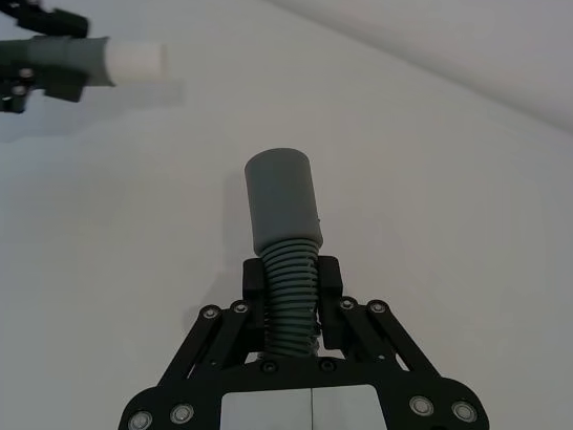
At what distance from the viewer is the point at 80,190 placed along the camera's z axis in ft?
0.676

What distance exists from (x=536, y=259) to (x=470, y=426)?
12.7 centimetres

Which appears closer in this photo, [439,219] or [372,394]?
[372,394]

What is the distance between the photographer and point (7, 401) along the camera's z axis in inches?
6.42

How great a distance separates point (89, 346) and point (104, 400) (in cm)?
2.4

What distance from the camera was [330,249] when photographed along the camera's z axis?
197 mm

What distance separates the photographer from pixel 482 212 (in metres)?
0.208

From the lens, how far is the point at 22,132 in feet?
0.726

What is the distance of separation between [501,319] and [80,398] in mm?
185

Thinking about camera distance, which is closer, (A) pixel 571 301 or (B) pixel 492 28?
(A) pixel 571 301

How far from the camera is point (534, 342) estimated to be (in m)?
0.181

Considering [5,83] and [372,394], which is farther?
[5,83]

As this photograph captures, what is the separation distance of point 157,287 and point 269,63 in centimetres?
14.7

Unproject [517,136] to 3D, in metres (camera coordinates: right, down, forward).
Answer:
(0.128, -0.043, 0.231)

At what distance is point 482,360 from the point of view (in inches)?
6.94

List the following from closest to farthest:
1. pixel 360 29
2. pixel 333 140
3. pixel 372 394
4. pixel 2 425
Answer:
pixel 372 394
pixel 2 425
pixel 333 140
pixel 360 29

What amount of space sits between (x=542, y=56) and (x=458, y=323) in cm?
20.0

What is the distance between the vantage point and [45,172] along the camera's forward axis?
21.0cm

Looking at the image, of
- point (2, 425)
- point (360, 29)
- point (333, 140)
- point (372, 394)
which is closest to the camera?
point (372, 394)

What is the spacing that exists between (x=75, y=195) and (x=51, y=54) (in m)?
0.068

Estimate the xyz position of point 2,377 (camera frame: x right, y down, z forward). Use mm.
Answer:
(-120, 69, 167)

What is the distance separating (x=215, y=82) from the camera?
241 mm

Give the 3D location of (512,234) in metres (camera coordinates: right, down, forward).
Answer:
(0.111, 0.010, 0.203)
